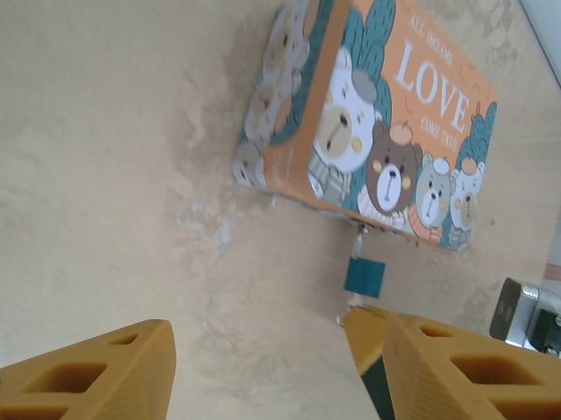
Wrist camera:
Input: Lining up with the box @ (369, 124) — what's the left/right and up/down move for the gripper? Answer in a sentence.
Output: Aiming the tool tip at the box @ (369, 124) without moving forward requires 0.050 m to the right and 0.013 m up.
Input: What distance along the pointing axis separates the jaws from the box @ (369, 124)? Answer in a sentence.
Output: Looking down the gripper's axis, the fingertips are behind the box @ (369, 124) by 0.135 m.
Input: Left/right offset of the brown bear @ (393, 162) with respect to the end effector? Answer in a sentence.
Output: Compared with the fingertips, the brown bear @ (393, 162) sits off to the side by 0.068 m to the right.
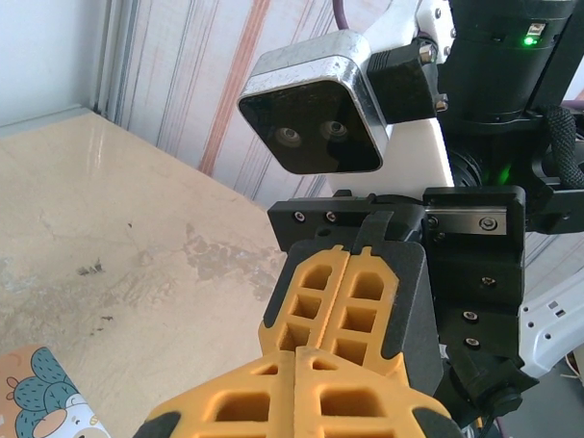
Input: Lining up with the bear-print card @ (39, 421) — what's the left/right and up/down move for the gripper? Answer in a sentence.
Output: Aiming the tool tip at the bear-print card @ (39, 421) without moving forward requires 0.173 m to the left and 0.159 m down.
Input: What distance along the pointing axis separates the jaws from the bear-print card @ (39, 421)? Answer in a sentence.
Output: Looking down the gripper's axis, the fingertips are behind the bear-print card @ (39, 421) by 0.100 m.
